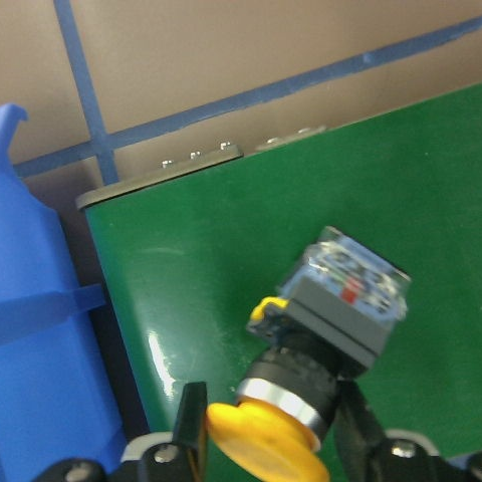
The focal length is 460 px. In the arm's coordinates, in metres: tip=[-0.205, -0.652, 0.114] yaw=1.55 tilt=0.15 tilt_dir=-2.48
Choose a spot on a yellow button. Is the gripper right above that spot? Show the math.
Yellow button: pixel (253, 432)
Going straight down, the gripper lands at: (268, 409)
Error right in the image ≈ -0.004 m
Error up in the image ≈ 0.005 m (measured in the arm's xy plane; from this camera angle, the point appears below the landing spot)
Image right, in the arm's axes = (cos(yaw), sin(yaw)) = (cos(1.55), sin(1.55)) = (0.021, 1.000)
Image up, in the arm's axes = (-sin(yaw), cos(yaw)) = (-1.000, 0.021)
Move = error right × image right + error up × image up = -0.004 × (0.021, 1.000) + 0.005 × (-1.000, 0.021) = (-0.005, -0.004) m
Target = tip + move = (-0.205, -0.652) + (-0.005, -0.004) = (-0.210, -0.656) m
Length of the move = √((-0.005)² + (-0.004)²) = 0.006 m
Lined up (within 0.02 m)? 0.006 < 0.02, so yes
